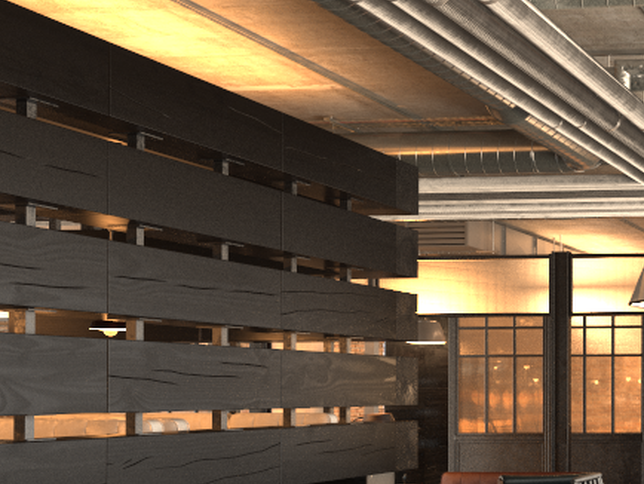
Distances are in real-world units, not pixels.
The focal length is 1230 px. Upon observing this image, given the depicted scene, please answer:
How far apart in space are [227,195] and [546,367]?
25.1 feet

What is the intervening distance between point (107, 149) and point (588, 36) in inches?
84.5

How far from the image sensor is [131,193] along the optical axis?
575cm

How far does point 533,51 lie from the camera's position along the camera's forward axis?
5247mm

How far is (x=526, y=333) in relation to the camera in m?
13.6

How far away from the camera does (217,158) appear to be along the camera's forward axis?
255 inches

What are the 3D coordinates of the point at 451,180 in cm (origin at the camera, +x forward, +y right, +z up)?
(863, 79, 42)

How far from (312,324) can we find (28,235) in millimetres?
1926

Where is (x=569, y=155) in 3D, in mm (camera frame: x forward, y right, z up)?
(7382, 1331, 535)

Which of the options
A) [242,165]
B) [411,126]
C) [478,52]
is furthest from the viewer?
[411,126]

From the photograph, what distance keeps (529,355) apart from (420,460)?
6.09 metres

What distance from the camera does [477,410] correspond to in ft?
45.0

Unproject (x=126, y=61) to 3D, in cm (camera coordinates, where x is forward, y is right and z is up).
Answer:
(578, -70, 70)

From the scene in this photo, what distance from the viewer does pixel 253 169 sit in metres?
6.75

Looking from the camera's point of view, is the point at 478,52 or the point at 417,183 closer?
the point at 478,52

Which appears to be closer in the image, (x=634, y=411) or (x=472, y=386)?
(x=634, y=411)

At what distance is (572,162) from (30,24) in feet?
10.8

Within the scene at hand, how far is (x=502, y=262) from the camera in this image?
12653 mm

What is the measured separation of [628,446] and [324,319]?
6.80 m

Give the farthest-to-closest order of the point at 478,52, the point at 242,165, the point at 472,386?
the point at 472,386, the point at 242,165, the point at 478,52

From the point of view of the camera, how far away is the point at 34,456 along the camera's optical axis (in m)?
5.20

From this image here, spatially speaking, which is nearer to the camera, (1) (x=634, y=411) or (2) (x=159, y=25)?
(2) (x=159, y=25)

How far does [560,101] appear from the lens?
6.07m
